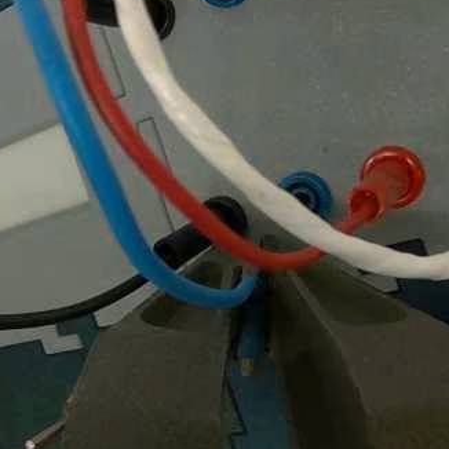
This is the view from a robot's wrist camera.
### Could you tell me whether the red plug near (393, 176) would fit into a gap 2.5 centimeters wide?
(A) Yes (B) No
A

